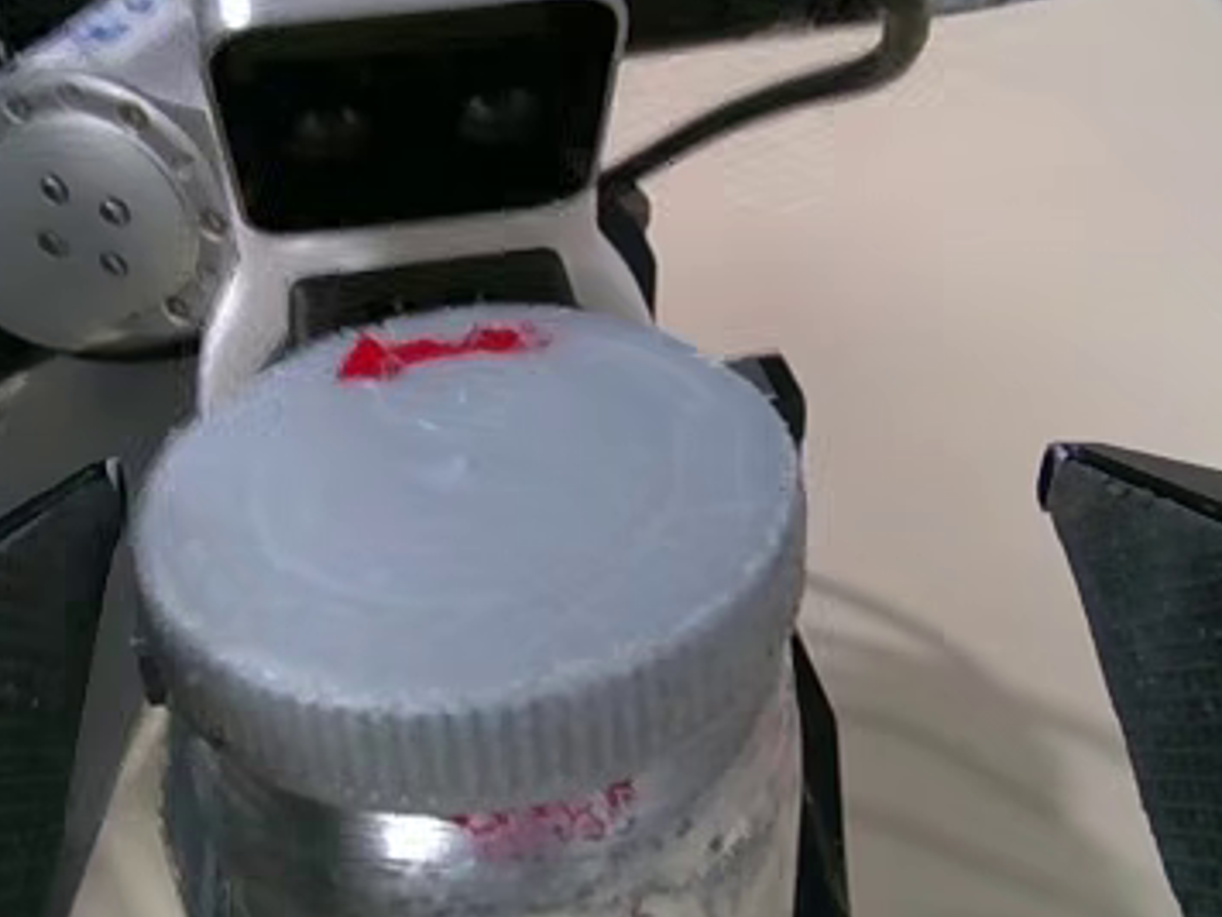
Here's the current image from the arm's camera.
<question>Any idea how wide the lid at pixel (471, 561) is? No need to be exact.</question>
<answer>43 mm.</answer>
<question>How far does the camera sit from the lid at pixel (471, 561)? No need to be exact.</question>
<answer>86 mm.</answer>
